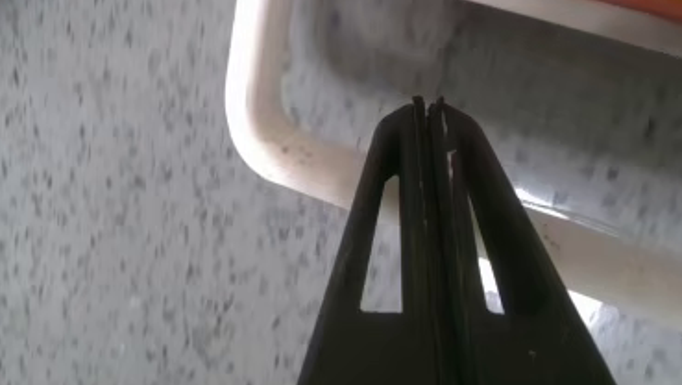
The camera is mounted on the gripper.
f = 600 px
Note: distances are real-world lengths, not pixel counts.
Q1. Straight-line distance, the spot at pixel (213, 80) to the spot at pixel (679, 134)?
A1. 12.5 cm.

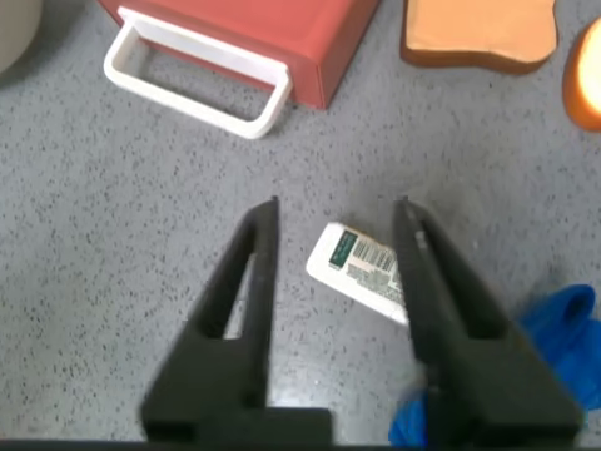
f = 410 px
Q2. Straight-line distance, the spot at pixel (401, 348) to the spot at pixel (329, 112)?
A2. 19.5 cm.

